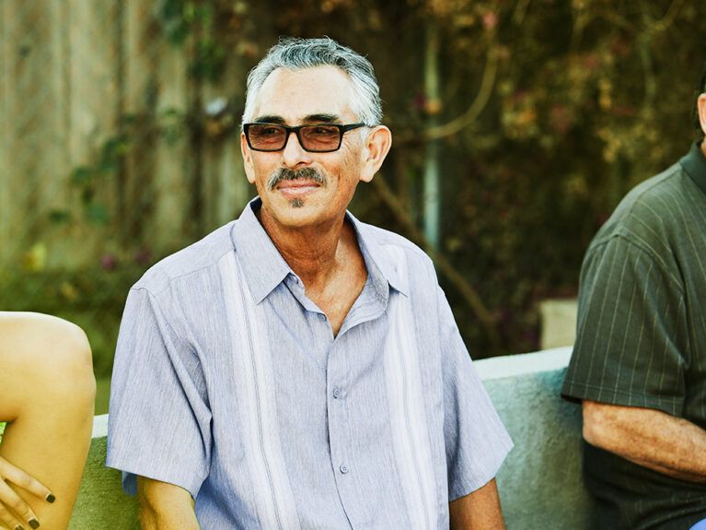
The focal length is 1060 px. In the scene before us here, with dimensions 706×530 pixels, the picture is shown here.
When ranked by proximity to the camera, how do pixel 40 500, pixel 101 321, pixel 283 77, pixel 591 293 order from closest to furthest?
pixel 40 500, pixel 283 77, pixel 591 293, pixel 101 321

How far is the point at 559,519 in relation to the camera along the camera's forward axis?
122 inches

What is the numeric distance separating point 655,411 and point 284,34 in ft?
11.0

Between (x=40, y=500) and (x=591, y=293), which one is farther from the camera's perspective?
(x=591, y=293)

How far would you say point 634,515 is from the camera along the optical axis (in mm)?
2775

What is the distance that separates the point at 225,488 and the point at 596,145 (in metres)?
4.33

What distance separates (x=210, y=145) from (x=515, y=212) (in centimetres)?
187

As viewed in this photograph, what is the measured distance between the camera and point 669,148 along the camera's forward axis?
5.80 metres

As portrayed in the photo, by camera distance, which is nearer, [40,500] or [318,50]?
[40,500]

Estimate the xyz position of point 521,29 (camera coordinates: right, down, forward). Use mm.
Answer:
(933, -1301, 5887)

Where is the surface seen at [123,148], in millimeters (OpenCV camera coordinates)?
(-1076, -545, 4923)

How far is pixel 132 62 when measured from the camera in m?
4.97

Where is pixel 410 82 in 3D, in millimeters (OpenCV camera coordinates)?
(312, -999, 5803)

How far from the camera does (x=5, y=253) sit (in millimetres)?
4761

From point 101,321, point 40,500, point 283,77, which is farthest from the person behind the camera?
point 101,321

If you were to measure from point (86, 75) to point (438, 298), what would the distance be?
9.71 ft

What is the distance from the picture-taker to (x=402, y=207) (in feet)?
18.9

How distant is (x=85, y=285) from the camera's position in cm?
494

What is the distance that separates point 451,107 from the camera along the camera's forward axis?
5.92 meters

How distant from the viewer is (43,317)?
200cm

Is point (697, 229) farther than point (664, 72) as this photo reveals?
No

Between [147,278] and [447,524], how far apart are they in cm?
84

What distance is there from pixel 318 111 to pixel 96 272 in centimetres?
296
